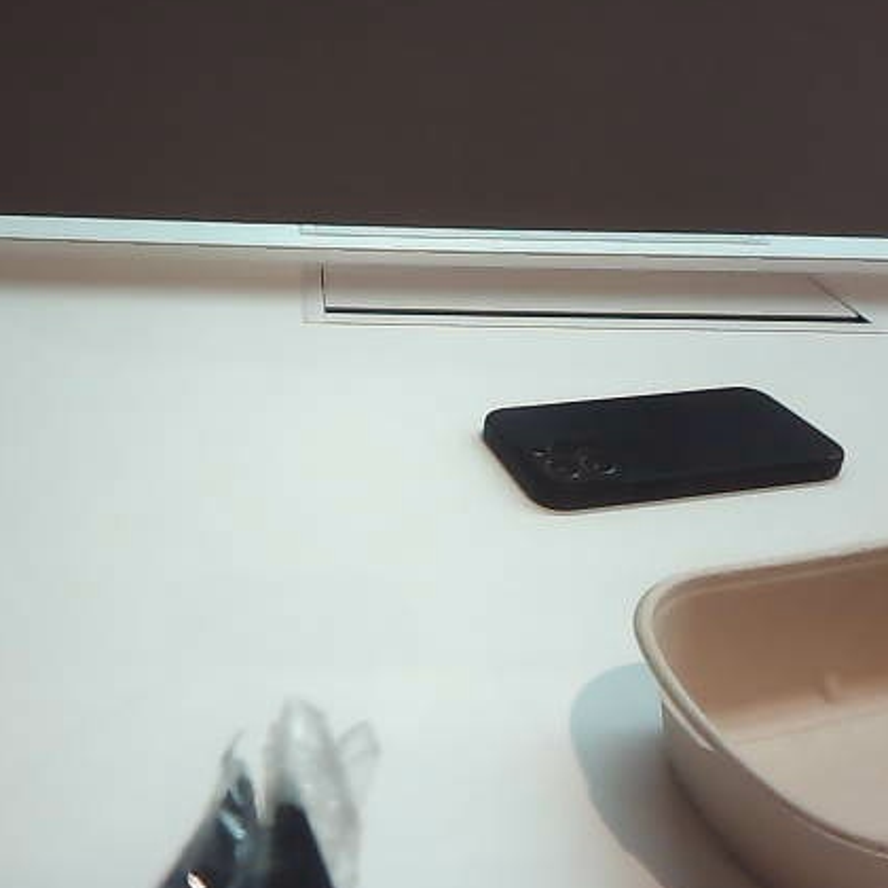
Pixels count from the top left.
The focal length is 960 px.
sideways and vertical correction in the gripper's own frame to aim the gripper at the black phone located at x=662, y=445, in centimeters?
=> right: 15.8 centimetres; down: 15.4 centimetres
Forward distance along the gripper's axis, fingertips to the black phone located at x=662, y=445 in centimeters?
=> 34.5 centimetres
